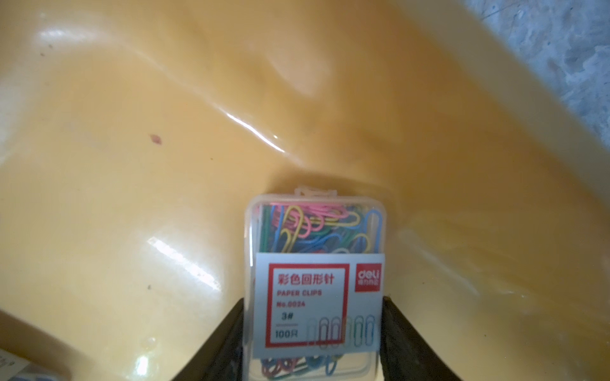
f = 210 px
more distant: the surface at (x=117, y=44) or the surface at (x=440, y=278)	the surface at (x=440, y=278)
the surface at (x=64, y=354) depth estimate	9 cm
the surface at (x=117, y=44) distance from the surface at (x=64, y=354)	12 cm
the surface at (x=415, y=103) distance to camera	10 cm
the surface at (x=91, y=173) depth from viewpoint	8 cm
